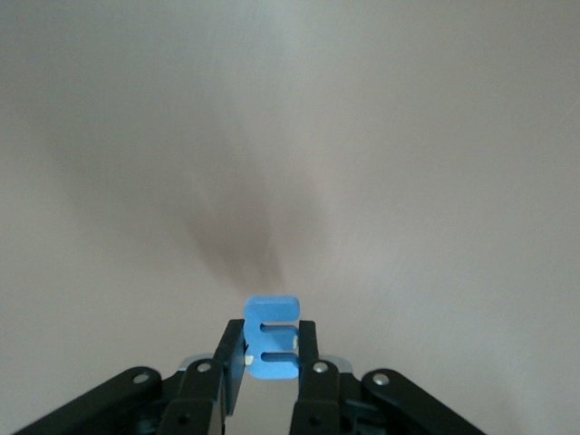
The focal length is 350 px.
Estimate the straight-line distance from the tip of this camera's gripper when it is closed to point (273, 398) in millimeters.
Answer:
71

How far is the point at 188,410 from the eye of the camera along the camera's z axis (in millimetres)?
89

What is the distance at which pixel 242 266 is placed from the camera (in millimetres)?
208

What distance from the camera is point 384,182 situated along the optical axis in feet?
0.659

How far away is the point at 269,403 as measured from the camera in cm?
21.7

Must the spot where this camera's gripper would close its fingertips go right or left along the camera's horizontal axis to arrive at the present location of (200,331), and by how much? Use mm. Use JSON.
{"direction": "left", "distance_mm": 45}

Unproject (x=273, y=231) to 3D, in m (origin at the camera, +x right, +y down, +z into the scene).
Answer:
(-0.011, 0.006, 0.205)

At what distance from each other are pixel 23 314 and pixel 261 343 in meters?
0.166

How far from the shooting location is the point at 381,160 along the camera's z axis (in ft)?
0.655

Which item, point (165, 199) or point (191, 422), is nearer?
point (191, 422)

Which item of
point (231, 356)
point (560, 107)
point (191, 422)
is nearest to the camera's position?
point (191, 422)

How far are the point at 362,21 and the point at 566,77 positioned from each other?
0.385 feet

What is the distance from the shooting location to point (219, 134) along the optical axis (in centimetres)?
19.8

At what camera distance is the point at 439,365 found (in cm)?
21.4

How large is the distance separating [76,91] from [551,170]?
0.896 feet

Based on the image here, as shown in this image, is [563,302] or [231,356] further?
[563,302]

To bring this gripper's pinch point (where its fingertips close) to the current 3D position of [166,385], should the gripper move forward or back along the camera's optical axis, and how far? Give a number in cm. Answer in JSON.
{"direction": "back", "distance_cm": 5.0}

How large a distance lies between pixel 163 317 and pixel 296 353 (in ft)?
0.337

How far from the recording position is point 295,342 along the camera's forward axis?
0.144 metres

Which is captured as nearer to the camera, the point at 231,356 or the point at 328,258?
the point at 231,356

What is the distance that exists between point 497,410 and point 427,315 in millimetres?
77

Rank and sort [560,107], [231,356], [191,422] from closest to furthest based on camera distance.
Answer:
[191,422]
[231,356]
[560,107]

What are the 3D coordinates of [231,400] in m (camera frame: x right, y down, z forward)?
(-0.022, 0.065, 0.128)

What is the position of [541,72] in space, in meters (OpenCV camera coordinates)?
(0.137, -0.082, 0.193)

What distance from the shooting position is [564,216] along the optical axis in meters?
0.202

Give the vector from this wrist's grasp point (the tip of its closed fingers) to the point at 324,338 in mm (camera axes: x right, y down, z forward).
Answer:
(30, 9, 48)
